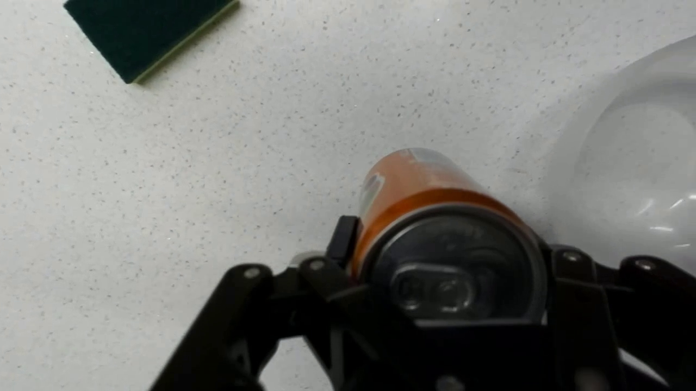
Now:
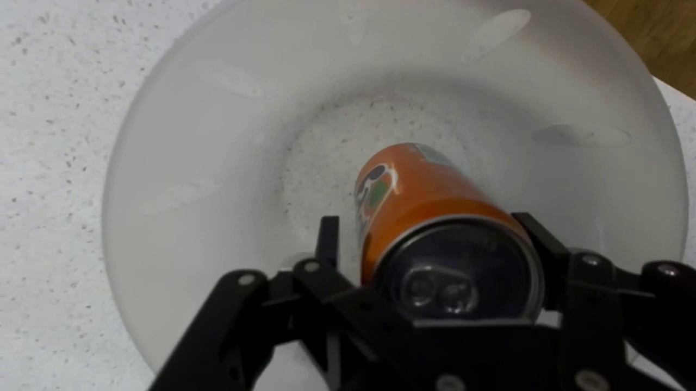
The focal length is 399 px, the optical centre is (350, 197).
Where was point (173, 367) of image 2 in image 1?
on the gripper
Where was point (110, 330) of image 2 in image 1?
hidden
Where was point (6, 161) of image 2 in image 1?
hidden
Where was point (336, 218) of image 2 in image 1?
on the gripper
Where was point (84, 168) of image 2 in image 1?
hidden
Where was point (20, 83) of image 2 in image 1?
[416, 136]
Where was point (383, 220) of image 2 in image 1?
moved
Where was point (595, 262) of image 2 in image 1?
on the gripper
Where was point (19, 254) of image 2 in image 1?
hidden
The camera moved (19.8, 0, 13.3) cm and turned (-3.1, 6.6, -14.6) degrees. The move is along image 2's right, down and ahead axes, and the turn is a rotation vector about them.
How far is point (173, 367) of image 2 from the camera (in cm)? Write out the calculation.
Same point in image 1: it moves with the camera, so can't triangulate
Estimated depth ≈ 8.3 cm
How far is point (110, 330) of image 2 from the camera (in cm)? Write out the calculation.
Same point in image 1: hidden, so can't triangulate
Estimated depth ≈ 25.0 cm
